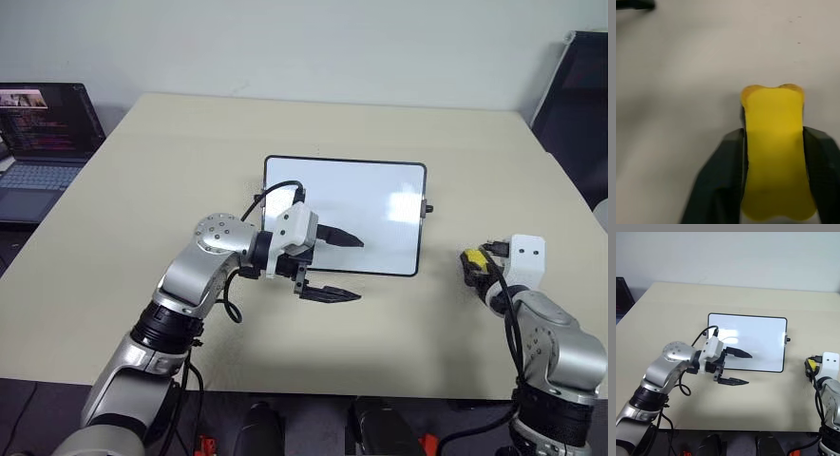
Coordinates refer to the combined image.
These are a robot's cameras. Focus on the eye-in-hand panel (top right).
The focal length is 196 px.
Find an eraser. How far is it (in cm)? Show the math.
Location: (774, 166)
Edges: (779, 87), (779, 215)
Apparent size = 215 − 87 = 128 px
Real size ≈ 6.2 cm
Depth = focal length × real size ÷ apparent size = 196 × 6.2 ÷ 128 = 9.5 cm
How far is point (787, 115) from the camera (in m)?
0.098
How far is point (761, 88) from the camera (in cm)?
10.5
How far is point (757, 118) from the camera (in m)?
0.098
